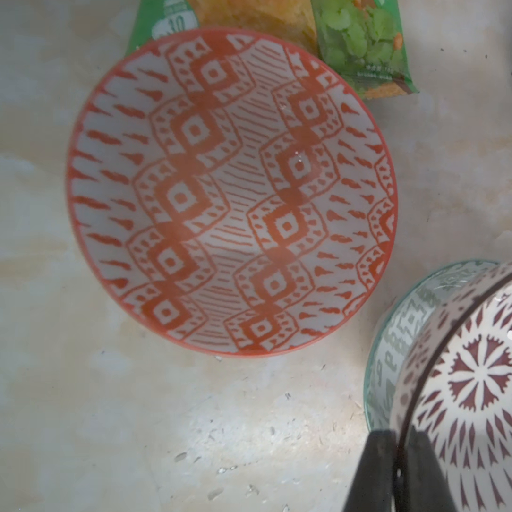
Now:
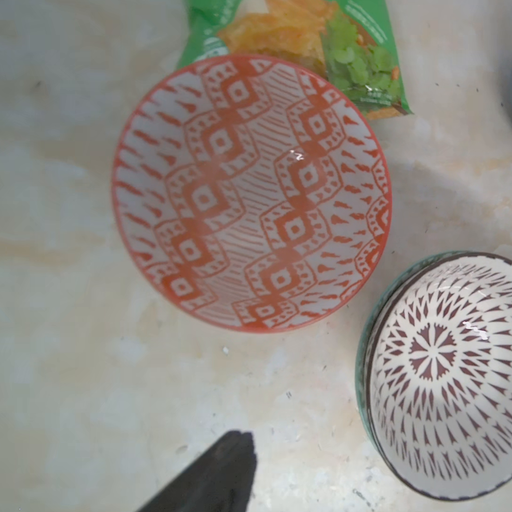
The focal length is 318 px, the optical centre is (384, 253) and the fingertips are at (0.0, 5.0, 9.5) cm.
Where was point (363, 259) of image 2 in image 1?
[367, 268]
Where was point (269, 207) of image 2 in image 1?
[256, 202]
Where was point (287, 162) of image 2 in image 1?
[275, 150]
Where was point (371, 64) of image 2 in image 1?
[370, 30]
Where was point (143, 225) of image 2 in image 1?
[113, 244]
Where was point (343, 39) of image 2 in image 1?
out of view
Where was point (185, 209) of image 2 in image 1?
[160, 213]
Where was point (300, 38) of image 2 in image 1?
out of view
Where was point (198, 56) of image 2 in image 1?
[158, 21]
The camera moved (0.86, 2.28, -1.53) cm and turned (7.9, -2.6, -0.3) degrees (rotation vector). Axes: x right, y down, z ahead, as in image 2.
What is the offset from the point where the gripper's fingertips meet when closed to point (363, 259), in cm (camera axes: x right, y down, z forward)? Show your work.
Same point in image 1: (367, 268)
Lens distortion: small
With the camera's turn undone = (367, 268) rotated by (-7.9, 2.6, 0.3) degrees = (381, 312)
Shift in y = 312 - 259 = 53 px
Pixels from centre = 312 - 253 = 59 px
Depth = (focal length * move down - pixels from centre * move ahead) / shift = (318 * 2.28 - 59 * (-1.53)) / 53 = (725.04 - (-90.27)) / 53 = 815.31 / 53 = 15.4 cm
Right of the camera = (x - centre x) * depth / focal length = (363 - 384) * 15.4 / 318 = -1.0 cm
Down from the camera = (y - centre y) * depth / focal length = (259 - 253) * 15.4 / 318 = 0.3 cm
Offset = (right, down, depth) - fingertips = (-1.0, 0.3, 15.4) - (0.0, 5.0, 9.5) = (-1.0, -4.7, 5.9) cm
Between the fingers? no
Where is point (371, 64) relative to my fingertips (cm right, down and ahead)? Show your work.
Same point in image 1: (370, 30)
Lens distortion: small
With the camera's turn undone = (370, 30) rotated by (-7.9, 2.6, 0.3) degrees = (386, 90)
Shift in y = 90 - 64 = 26 px
Pixels from centre = 90 - 253 = -163 px
Depth = (focal length * move down - pixels from centre * move ahead) / shift = (318 * 2.28 - (-163) * (-1.53)) / 26 = (725.04 - 249.39) / 26 = 475.65 / 26 = 18.3 cm
Right of the camera ≈ -0.8 cm
Down from the camera ≈ -10.3 cm
Offset = (right, down, depth) - fingertips = (-0.8, -10.3, 18.3) - (0.0, 5.0, 9.5) = (-0.8, -15.3, 8.8) cm
Between the fingers? no
